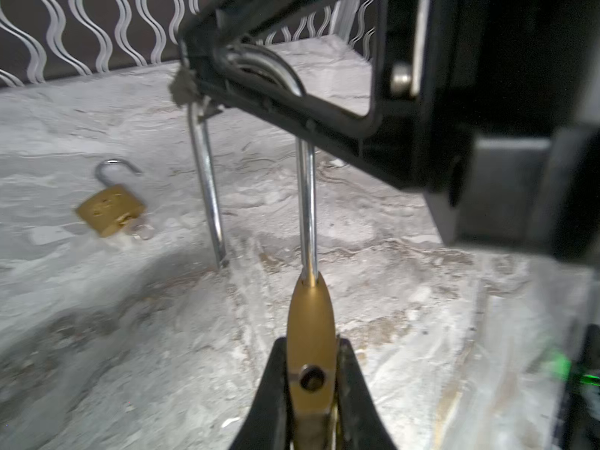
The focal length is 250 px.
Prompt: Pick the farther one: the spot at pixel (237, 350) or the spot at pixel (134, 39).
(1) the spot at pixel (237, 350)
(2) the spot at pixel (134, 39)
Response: 2

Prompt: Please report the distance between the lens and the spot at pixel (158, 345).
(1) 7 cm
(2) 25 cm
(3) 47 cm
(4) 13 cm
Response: 2

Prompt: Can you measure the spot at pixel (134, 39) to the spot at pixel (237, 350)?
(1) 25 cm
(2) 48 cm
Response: 2

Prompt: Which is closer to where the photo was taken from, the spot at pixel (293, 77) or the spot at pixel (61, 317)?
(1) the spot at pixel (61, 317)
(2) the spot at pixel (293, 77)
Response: 2

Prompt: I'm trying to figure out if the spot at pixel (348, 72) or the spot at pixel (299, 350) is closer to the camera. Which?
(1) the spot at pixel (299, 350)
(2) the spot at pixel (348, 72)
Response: 1

